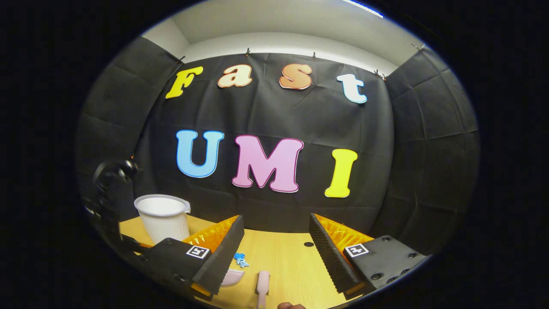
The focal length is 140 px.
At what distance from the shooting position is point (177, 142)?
2.156ft

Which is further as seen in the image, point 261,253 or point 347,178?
point 347,178

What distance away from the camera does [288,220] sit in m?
0.673

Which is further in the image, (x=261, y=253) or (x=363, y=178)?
(x=363, y=178)

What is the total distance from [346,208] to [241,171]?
634 millimetres

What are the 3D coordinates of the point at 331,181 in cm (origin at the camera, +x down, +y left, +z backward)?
(14.2, -29.3, -66.7)

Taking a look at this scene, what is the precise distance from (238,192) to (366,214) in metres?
0.789

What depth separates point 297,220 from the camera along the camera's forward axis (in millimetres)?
671

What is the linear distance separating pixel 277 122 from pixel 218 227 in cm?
64.0

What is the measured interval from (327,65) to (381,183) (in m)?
0.965

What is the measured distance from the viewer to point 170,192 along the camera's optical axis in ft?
2.157

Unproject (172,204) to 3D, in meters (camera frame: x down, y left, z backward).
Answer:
(0.225, 0.443, -0.433)

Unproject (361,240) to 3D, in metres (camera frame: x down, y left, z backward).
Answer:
(0.072, -0.067, -0.072)

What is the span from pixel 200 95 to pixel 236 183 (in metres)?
0.637

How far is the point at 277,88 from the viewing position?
68.9 centimetres

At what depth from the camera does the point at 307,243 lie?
22.75 inches

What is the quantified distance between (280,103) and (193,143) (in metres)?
0.545

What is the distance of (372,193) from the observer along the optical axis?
657 millimetres

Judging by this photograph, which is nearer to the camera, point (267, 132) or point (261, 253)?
point (261, 253)

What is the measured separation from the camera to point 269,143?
2.209 feet

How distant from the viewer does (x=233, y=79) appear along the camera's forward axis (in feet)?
2.246
